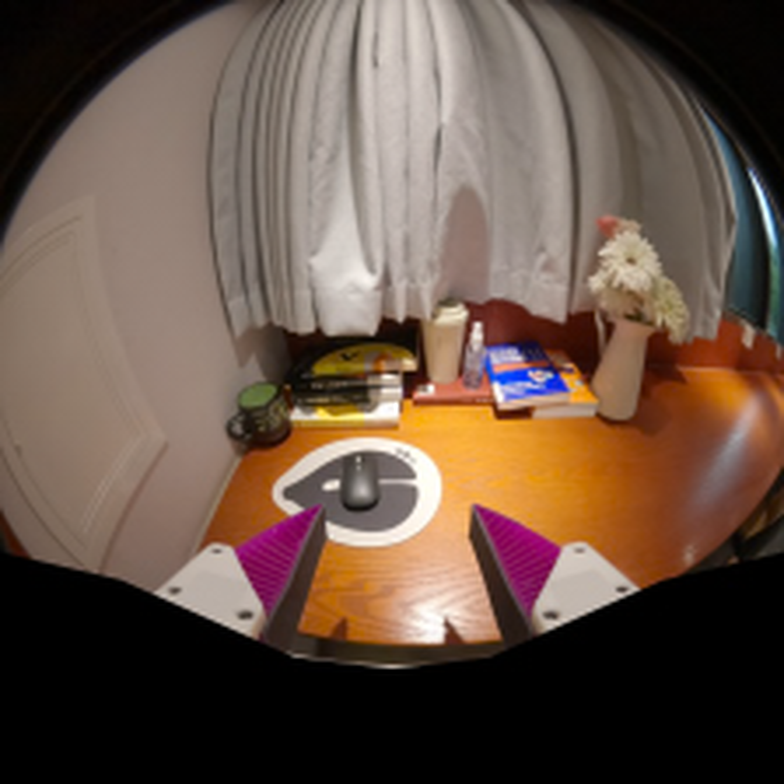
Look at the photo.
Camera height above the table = 380 mm.
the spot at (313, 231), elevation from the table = 355 mm.
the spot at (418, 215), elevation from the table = 360 mm.
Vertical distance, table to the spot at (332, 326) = 209 mm.
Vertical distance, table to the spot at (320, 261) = 306 mm.
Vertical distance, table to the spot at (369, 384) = 63 mm.
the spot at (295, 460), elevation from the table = 0 mm.
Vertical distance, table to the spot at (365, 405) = 27 mm.
